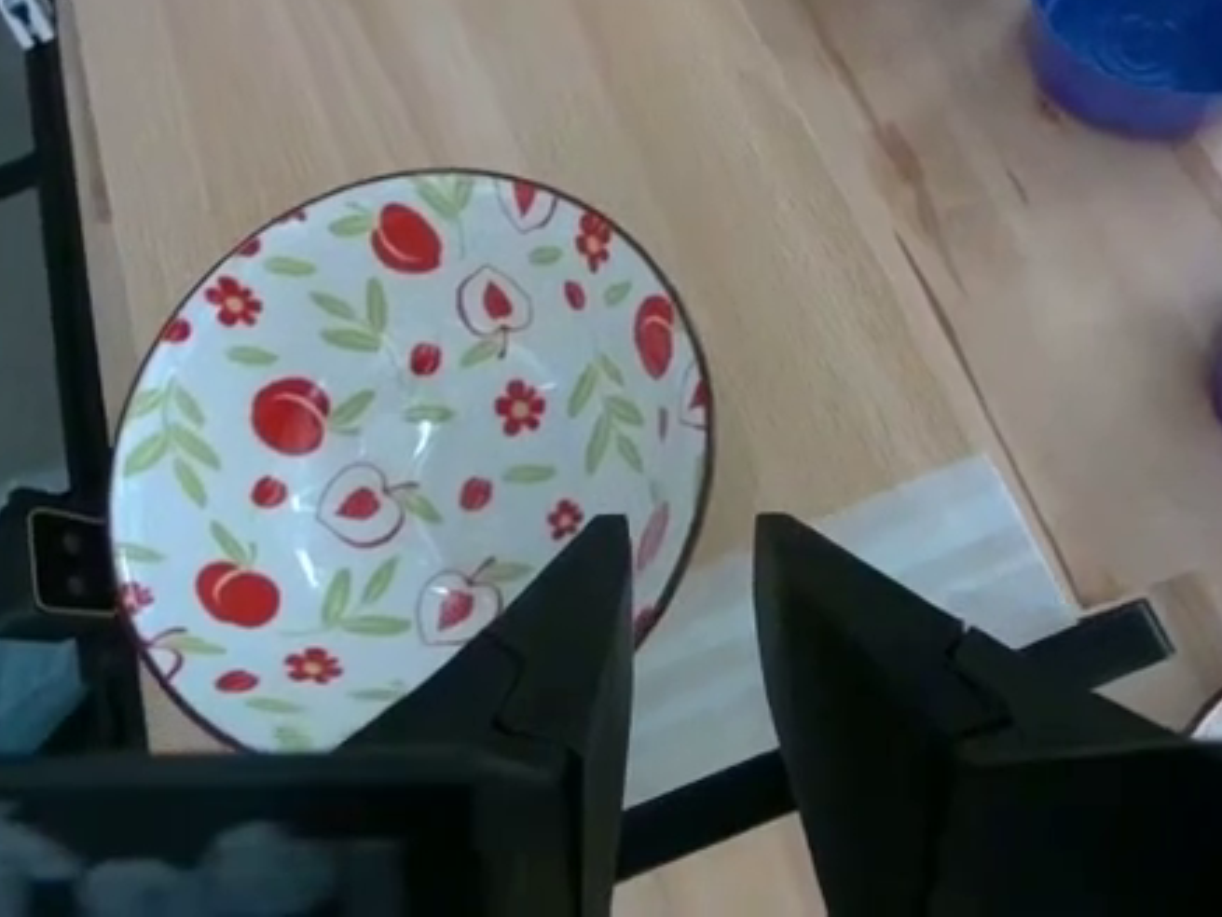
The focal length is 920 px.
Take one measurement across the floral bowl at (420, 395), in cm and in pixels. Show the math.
Actual size ≈ 11.8 cm
Edges: (115, 547), (692, 341)
Size in the image = sqrt((692 - 115)^2 + (547 - 341)^2) = 613 px
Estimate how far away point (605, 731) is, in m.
0.075
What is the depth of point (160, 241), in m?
0.262
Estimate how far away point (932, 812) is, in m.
0.061
